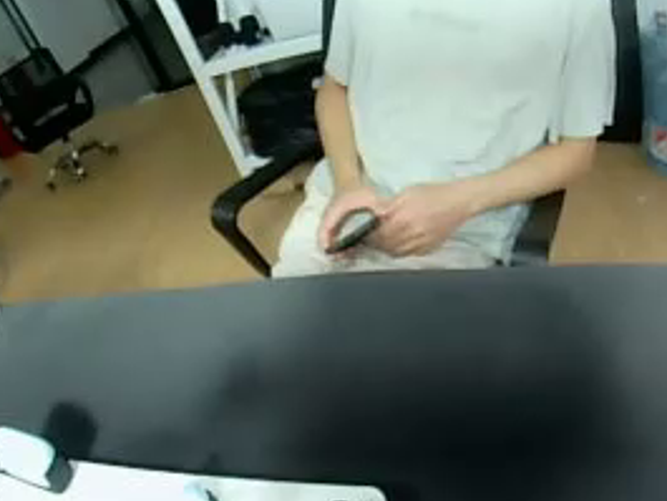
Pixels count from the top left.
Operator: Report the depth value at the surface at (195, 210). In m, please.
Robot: 2.29
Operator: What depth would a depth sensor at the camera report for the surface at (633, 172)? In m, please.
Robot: 1.83
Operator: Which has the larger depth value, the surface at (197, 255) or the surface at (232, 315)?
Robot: surface at (197, 255)
